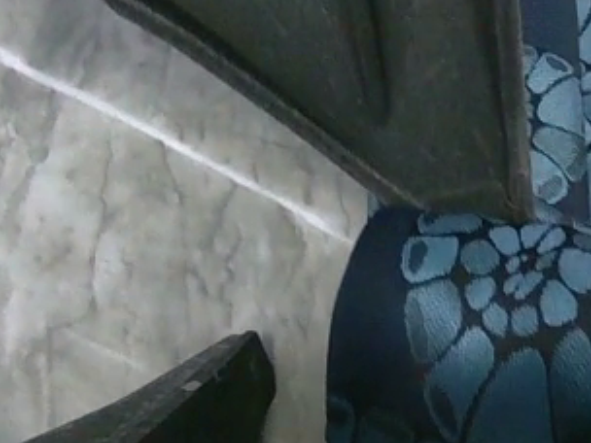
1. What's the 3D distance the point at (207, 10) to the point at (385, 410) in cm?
approximately 6.7 centimeters
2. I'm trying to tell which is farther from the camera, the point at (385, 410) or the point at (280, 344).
the point at (280, 344)
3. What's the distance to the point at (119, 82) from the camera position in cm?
approximately 19.3 centimeters
